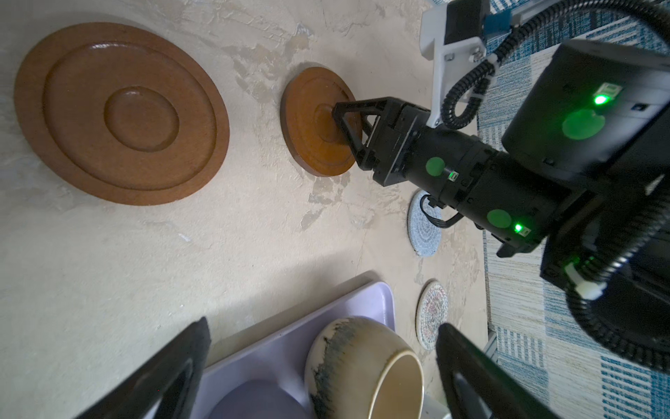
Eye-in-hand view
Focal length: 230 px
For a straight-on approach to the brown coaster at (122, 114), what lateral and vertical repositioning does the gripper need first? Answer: left by 12.7 centimeters and up by 6.7 centimeters
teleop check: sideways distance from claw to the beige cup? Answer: right by 3.4 centimeters
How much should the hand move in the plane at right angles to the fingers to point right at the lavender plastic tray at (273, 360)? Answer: left by 4.4 centimeters and down by 13.4 centimeters
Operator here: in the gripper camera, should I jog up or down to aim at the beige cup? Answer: down
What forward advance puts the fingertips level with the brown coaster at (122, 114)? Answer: approximately 9.9 centimeters
